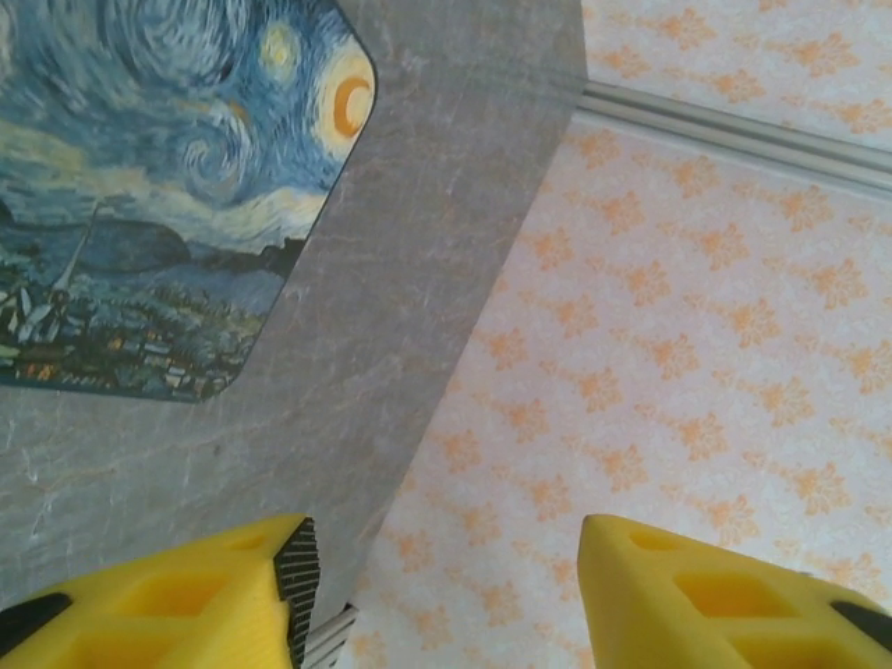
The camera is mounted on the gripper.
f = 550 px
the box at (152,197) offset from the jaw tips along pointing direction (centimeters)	6.4
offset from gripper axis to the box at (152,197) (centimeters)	left: 7.2, up: 4.5
